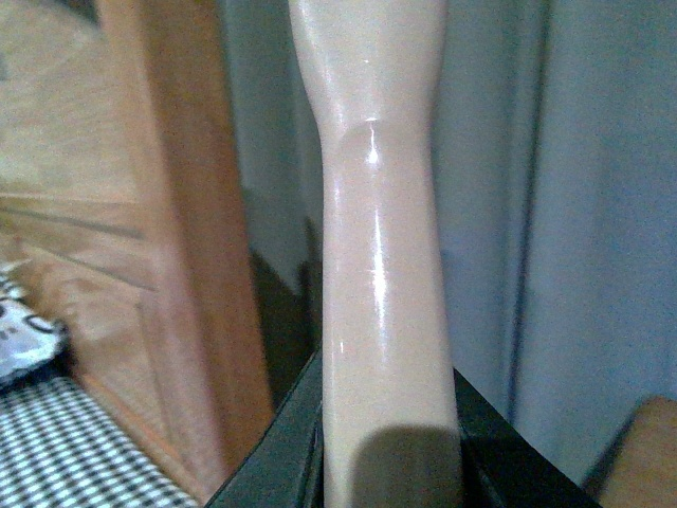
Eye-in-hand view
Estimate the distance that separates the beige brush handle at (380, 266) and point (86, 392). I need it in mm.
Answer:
They're about 712 millimetres apart.
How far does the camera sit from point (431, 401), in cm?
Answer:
It's about 7 centimetres away.
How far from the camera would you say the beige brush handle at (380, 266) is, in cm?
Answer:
I'd estimate 8 centimetres.
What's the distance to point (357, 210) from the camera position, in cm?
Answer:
It's roughly 8 centimetres from the lens.
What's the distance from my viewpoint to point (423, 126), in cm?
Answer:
Depth: 9 centimetres.
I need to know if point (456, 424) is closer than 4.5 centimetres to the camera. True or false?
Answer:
False
